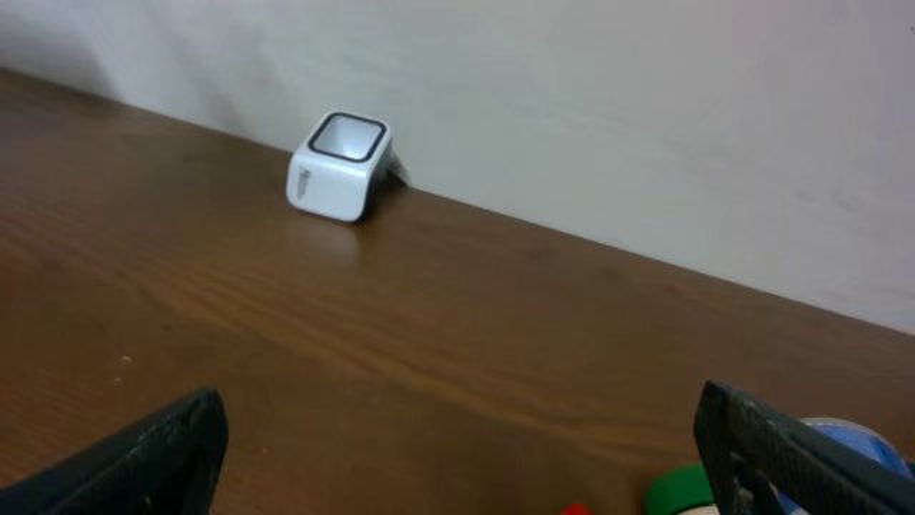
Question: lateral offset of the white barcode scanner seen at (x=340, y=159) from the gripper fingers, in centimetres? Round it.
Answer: Estimate: 12 centimetres to the left.

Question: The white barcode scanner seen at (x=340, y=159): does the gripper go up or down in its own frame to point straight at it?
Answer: Shift down.

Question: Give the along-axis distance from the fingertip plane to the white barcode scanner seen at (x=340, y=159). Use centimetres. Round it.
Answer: Around 42 centimetres forward.

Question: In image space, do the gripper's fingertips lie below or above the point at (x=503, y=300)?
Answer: The gripper's fingertips appear below the point at (x=503, y=300) in the photo.

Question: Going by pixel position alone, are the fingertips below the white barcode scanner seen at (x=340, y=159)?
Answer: Yes.

